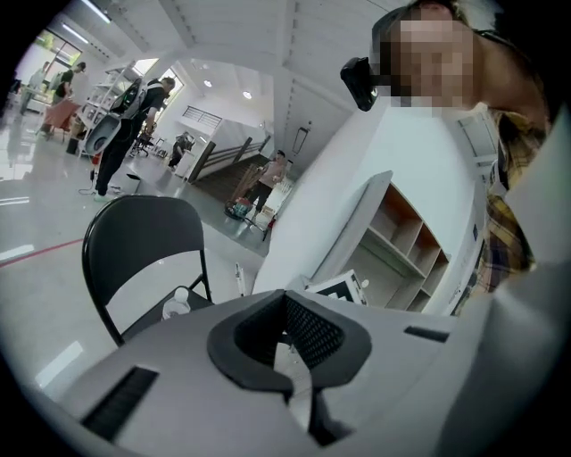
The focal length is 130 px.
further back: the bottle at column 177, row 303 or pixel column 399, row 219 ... pixel column 399, row 219
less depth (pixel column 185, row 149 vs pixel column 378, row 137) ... pixel column 378, row 137
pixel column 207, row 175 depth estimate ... 3740 millimeters
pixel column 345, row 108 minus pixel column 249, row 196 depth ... -1787 millimeters
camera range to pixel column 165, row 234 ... 312 millimeters
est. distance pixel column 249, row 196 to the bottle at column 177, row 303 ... 3388 millimeters
